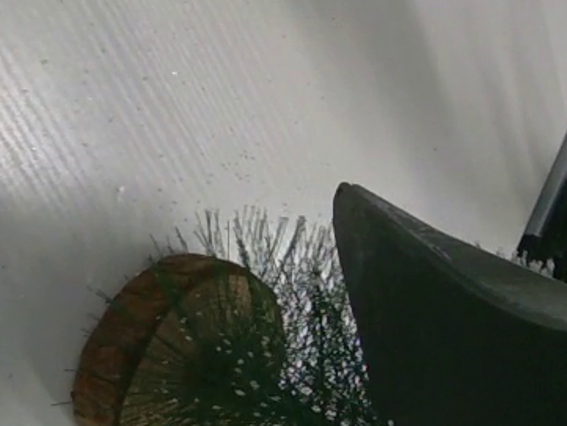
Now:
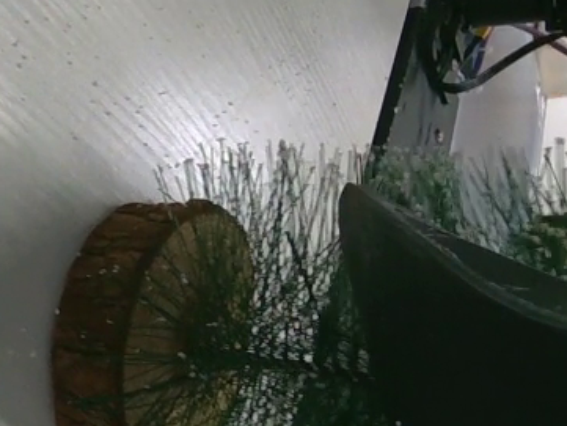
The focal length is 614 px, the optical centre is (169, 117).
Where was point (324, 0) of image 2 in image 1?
[439, 225]
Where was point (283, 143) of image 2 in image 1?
hidden
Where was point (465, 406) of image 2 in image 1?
on the gripper
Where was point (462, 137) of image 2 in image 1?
out of view
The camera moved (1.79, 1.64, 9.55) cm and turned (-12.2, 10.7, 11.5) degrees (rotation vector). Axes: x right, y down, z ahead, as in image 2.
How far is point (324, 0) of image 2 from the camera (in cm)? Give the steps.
Match in image 1: (439, 225)
Lens distortion: small
Corrected for the turn = (439, 225) rotated by (12.2, -10.7, -11.5) degrees = (312, 50)
Parallax in y = 50 - 0 = 50 px
Pixels from centre = 50 - 117 = -67 px
Depth = (focal length × move down - pixels from centre × move ahead) / parallax = (614 × 1.64 - (-67) × 9.55) / 50 = (1006.96 - (-639.85)) / 50 = 1646.81 / 50 = 32.9 cm
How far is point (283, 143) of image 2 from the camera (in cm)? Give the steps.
Match in image 1: hidden, so can't triangulate
Depth by eye ≈ 28.8 cm
